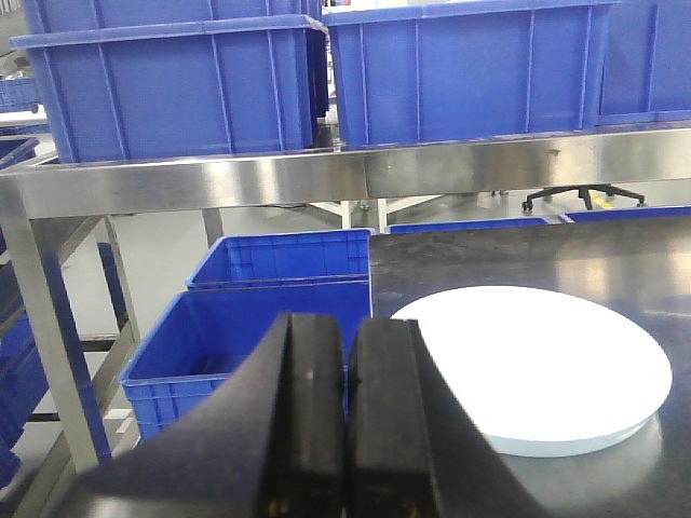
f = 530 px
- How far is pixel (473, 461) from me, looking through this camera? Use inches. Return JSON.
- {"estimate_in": 2.9}
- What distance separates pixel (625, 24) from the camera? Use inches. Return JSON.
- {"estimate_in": 28.1}
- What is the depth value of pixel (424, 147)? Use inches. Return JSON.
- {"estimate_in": 24.5}
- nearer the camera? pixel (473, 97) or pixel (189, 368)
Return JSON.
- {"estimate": "pixel (473, 97)"}
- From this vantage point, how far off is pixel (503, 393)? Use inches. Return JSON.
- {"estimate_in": 13.7}
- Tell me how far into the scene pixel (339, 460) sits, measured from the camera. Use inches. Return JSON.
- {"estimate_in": 3.1}
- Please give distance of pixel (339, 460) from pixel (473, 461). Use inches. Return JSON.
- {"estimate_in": 0.8}
